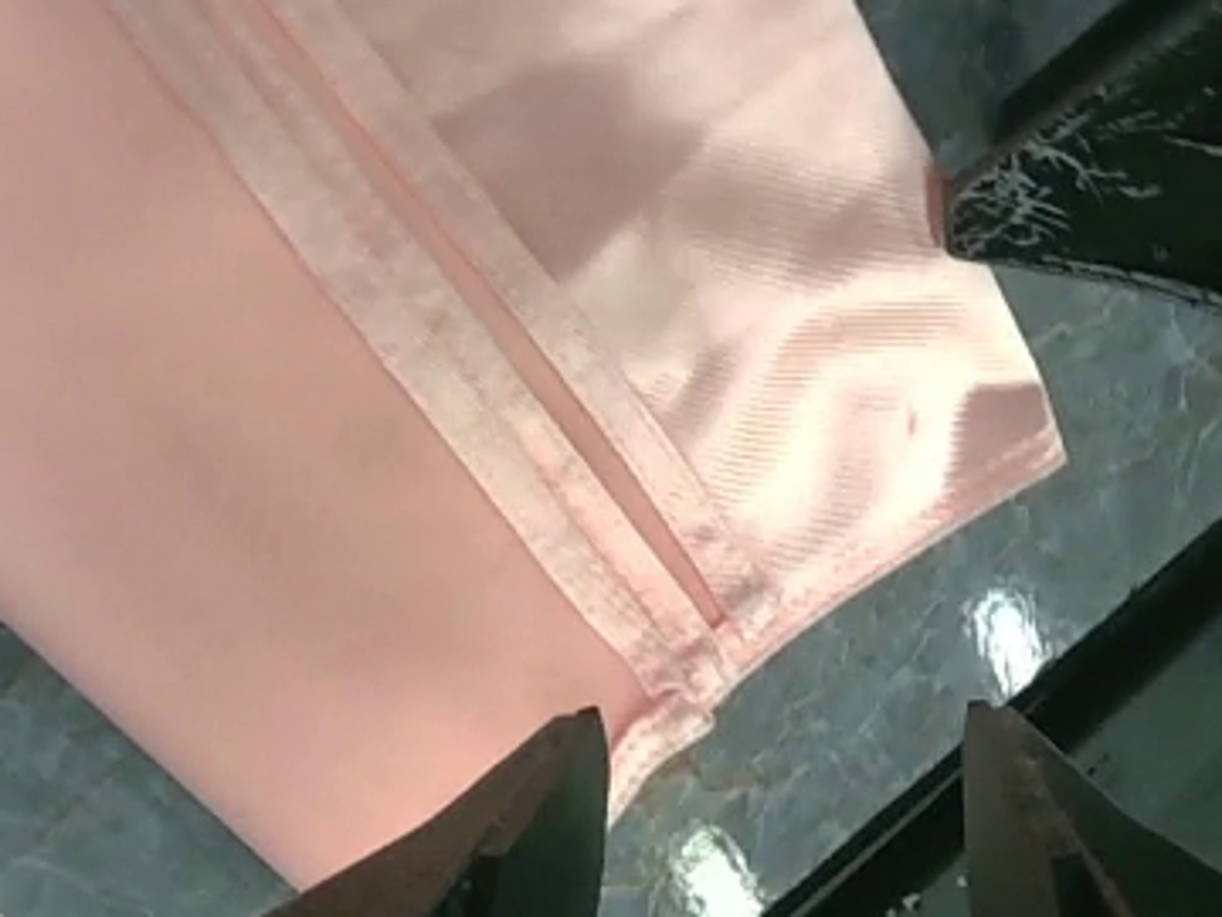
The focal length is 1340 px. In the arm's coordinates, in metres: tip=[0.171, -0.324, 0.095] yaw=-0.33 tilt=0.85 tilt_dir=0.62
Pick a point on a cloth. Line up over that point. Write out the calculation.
Cloth: at (320, 208)
Spot straight below the gripper: (496, 596)
Offset right in the picture ≈ -0.024 m
Offset up in the picture ≈ 0.061 m
Picture right, in the arm's axes = (cos(yaw), sin(yaw)) = (cos(-0.33), sin(-0.33)) = (0.946, -0.324)
Picture up, in the arm's axes = (-sin(yaw), cos(yaw)) = (0.324, 0.946)
Move = offset right · picture right + offset up · picture up = -0.024 · (0.946, -0.324) + 0.061 · (0.324, 0.946) = (-0.003, 0.065) m
New position = tip + move = (0.171, -0.324) + (-0.003, 0.065) = (0.168, -0.259) m
Distance to move = √((-0.003)² + 0.065²) = 0.065 m
Lined up already (within 0.02 m)? 0.065 ≥ 0.02, so no
